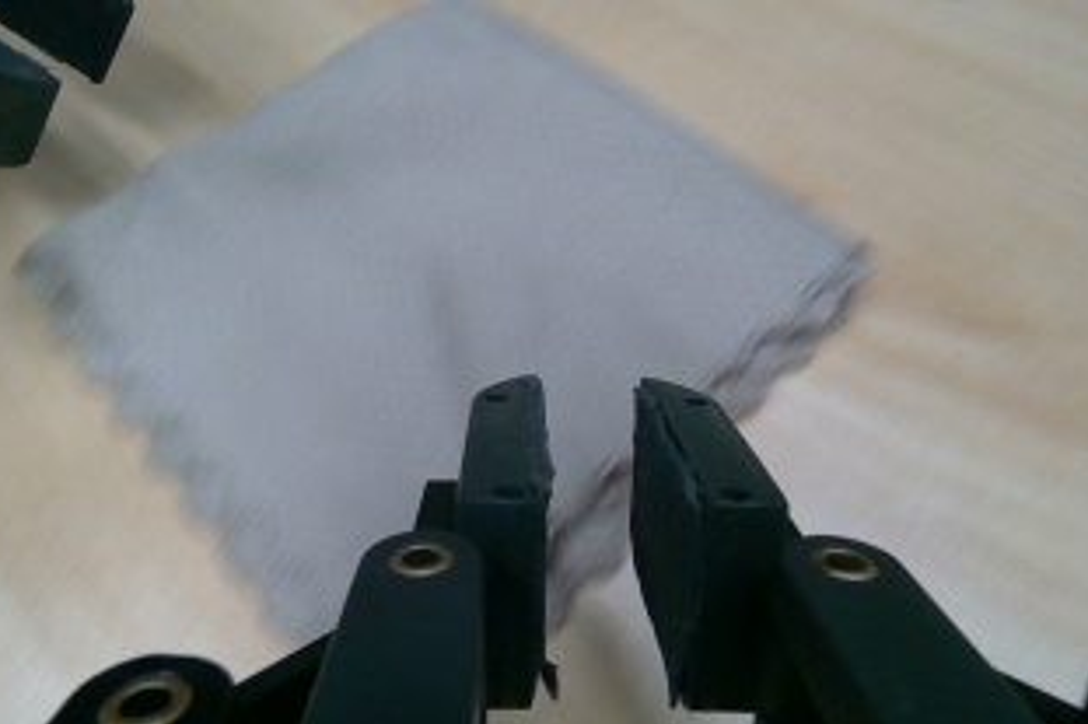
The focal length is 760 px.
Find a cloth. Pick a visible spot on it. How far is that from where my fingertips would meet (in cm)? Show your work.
Where the fingertips would meet: at (586, 478), depth ≈ 11.2 cm
Cloth: at (432, 295), depth ≈ 16.1 cm
Forward = object depth - fingertip depth = 16.1 - 11.2 = 4.9 cm
Right of the fingertips ≈ -2.9 cm
Down from the fingertips ≈ -3.5 cm
Distance = sqrt(forward^2 + right^2 + down^2) = sqrt(4.9^2 + (-2.9)^2 + (-3.5)^2) = 6.7 cm
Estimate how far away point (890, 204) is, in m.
0.170
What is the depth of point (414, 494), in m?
0.139
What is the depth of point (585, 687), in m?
0.121
